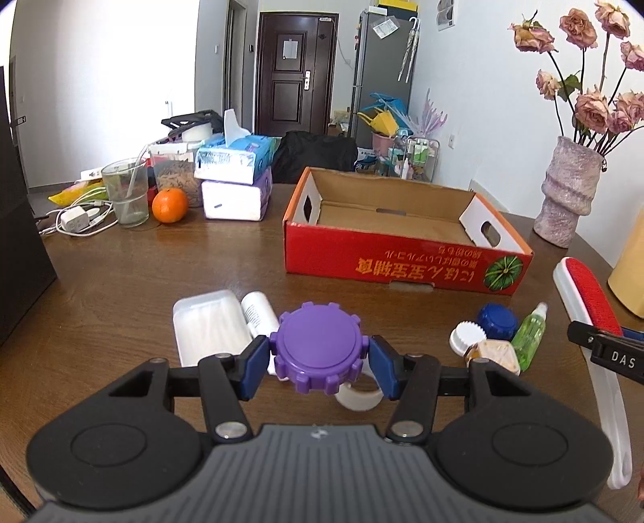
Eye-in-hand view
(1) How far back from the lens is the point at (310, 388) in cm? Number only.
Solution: 13.6
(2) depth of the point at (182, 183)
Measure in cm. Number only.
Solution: 47.5
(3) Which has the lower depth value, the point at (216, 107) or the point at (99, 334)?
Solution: point at (99, 334)
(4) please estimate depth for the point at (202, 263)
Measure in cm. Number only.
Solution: 37.1
